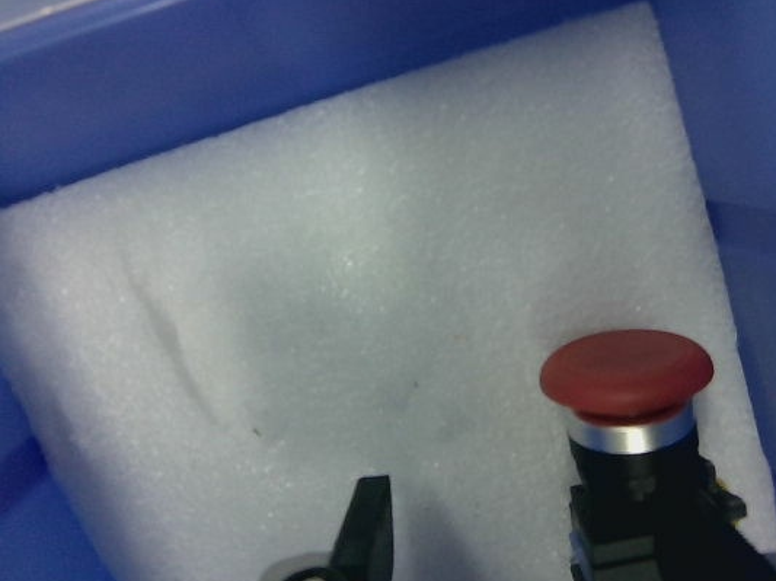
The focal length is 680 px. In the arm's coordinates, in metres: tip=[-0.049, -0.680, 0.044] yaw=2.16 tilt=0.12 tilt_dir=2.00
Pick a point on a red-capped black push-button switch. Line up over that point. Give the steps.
Red-capped black push-button switch: pixel (629, 441)
Spot straight below the gripper: (510, 479)
Offset right in the image ≈ 0.020 m
Offset up in the image ≈ 0.021 m
Image right, in the arm's axes = (cos(yaw), sin(yaw)) = (cos(2.16), sin(2.16)) = (-0.556, 0.831)
Image up, in the arm's axes = (-sin(yaw), cos(yaw)) = (-0.831, -0.556)
Move = offset right * image right + offset up * image up = 0.020 * (-0.556, 0.831) + 0.021 * (-0.831, -0.556) = (-0.029, 0.005) m
New position = tip + move = (-0.049, -0.680) + (-0.029, 0.005) = (-0.078, -0.675) m
Distance to move = sqrt((-0.029)^2 + 0.005^2) = 0.029 m
Lined up before the move (within 0.02 m)? 0.029 >= 0.02, so no
